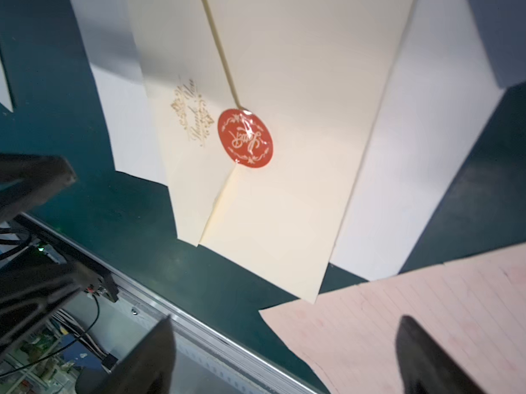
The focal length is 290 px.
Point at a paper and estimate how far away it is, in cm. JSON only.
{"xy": [442, 94], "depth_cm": 9.4}
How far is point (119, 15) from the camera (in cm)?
13.4
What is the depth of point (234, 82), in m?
0.125
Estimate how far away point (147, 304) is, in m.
0.359
